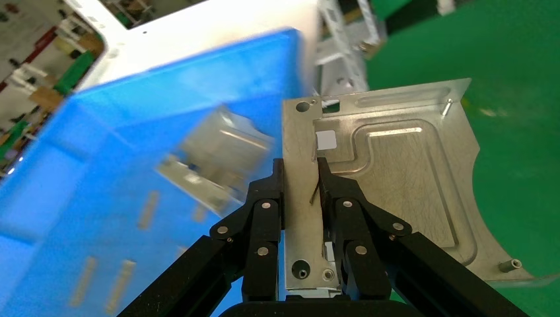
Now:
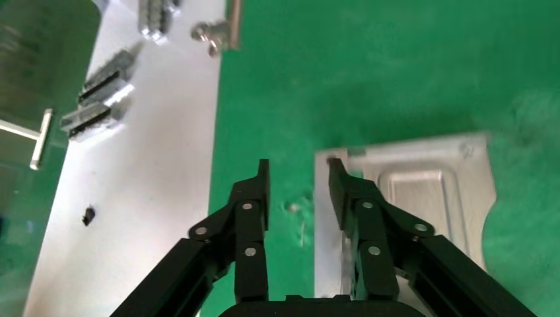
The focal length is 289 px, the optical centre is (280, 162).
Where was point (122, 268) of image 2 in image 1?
out of view
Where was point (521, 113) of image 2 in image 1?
out of view
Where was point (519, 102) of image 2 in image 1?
out of view
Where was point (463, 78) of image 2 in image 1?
out of view
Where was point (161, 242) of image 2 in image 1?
out of view
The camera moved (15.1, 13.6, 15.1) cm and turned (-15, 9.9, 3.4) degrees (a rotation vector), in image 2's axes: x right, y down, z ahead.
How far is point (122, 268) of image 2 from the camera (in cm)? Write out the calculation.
Match in image 1: out of view, so can't triangulate
Depth ≈ 45.8 cm
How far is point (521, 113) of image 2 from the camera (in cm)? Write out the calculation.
Match in image 1: out of view, so can't triangulate
Depth ≈ 19.4 cm
